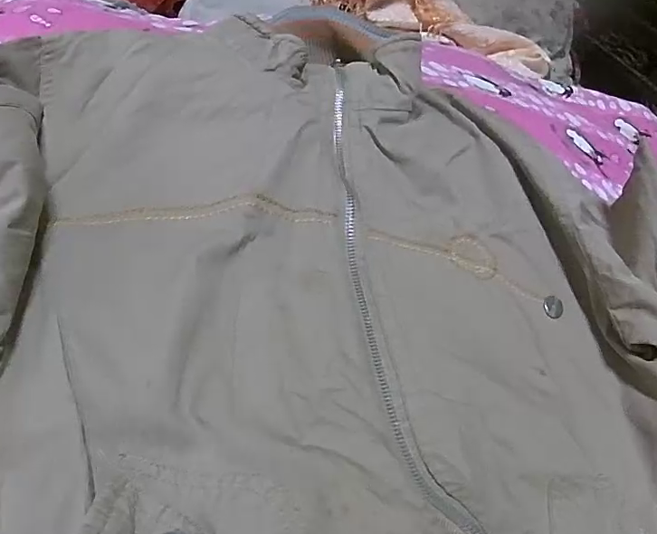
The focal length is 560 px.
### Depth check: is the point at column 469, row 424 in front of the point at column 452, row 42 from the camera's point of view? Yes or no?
Yes.

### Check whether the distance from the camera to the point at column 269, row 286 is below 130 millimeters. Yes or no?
No.

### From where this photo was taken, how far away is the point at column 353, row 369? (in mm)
The camera sees the point at column 353, row 369 at a depth of 251 millimeters.

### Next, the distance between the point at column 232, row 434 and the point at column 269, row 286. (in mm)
The distance of the point at column 232, row 434 from the point at column 269, row 286 is about 85 millimeters.

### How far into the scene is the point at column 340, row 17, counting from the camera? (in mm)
The range from the camera to the point at column 340, row 17 is 429 millimeters.

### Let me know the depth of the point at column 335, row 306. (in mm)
The distance from the camera to the point at column 335, row 306 comes out to 277 millimeters.

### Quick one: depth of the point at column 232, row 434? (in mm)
The picture puts the point at column 232, row 434 at a depth of 206 millimeters.

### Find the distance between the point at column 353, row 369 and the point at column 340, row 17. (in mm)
distance from the point at column 353, row 369 to the point at column 340, row 17 is roughly 308 millimeters

